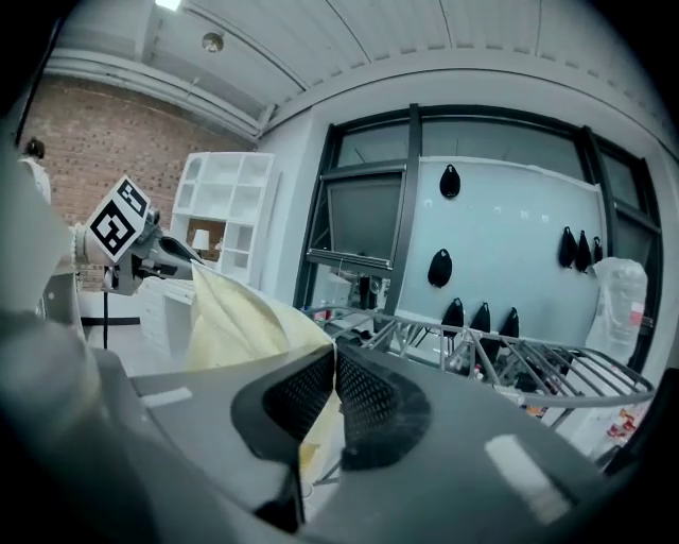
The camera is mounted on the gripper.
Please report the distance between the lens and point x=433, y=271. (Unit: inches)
Its depth is about 38.6 in.
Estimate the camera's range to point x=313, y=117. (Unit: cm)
I'd say 128.2 cm.
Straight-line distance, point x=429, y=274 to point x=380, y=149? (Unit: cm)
roughly 124.9 cm
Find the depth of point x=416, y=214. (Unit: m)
Approximately 1.091 m.
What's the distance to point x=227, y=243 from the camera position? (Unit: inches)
It's 48.9 in away.
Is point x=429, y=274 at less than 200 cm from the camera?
Yes.
